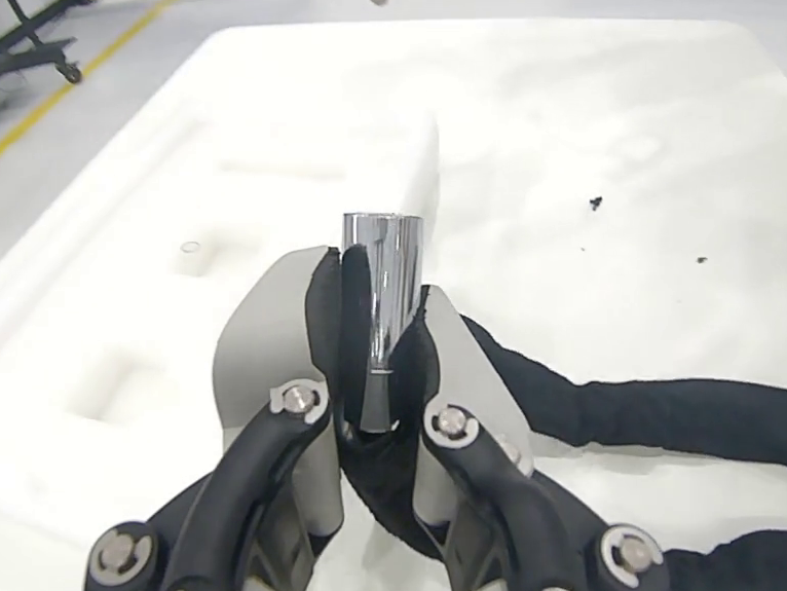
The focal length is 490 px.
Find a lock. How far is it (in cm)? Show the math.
Location: (381, 294)
Opposite edges: (383, 213), (383, 429)
Size in the image = 429 - 213 = 216 px
Physical size ~ 5.0 cm
Distance = focal length * physical size / size in the image = 490 * 5.0 / 216 = 11.3 cm
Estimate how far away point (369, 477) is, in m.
0.110
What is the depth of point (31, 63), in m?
2.139
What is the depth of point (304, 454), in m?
0.082
